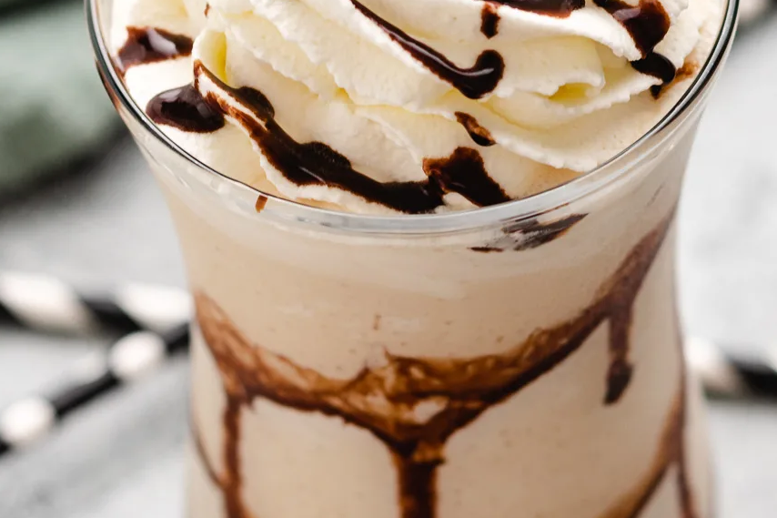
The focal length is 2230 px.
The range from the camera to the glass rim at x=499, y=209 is 25.8 cm.
